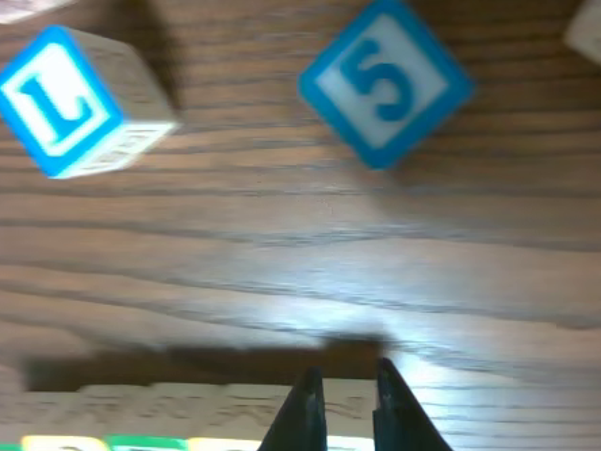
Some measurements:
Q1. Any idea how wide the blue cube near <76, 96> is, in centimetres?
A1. 4.2

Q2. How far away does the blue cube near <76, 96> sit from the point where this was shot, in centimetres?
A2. 11.5

